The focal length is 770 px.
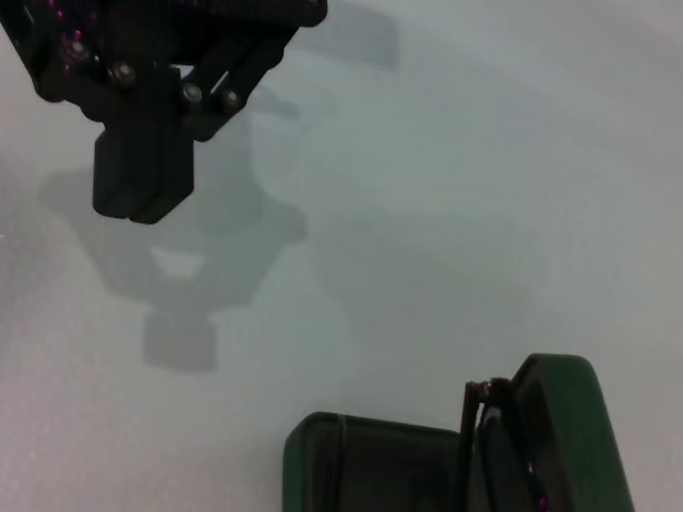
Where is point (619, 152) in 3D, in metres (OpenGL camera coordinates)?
(0.168, 0.063, -0.468)

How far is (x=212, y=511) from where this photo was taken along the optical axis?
0.816 feet

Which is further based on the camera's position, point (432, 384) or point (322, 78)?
point (322, 78)

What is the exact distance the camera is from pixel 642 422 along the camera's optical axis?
1.166 feet

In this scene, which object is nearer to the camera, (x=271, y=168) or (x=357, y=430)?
(x=357, y=430)

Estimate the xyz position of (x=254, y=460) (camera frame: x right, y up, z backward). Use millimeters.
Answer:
(-29, -69, -264)

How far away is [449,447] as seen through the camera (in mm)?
269

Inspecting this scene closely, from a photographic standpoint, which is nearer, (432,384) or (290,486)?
(290,486)

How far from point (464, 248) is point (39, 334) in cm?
19.2

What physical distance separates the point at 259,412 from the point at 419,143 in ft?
0.57

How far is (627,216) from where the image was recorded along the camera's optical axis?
1.434 feet

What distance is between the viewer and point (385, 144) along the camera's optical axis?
37.8 cm

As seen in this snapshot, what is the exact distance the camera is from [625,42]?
54.8cm

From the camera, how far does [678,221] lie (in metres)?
0.46

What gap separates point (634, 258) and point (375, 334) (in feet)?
0.60

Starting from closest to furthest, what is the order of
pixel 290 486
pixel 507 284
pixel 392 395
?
pixel 290 486
pixel 392 395
pixel 507 284

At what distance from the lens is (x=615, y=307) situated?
390 mm

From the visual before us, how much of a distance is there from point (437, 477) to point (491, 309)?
10.9 centimetres

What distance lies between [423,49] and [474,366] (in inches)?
7.65

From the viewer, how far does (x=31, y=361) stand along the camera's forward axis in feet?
0.82

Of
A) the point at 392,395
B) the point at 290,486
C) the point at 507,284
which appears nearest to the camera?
the point at 290,486

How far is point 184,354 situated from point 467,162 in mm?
193

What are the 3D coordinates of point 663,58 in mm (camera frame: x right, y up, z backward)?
(234, 144, -563)
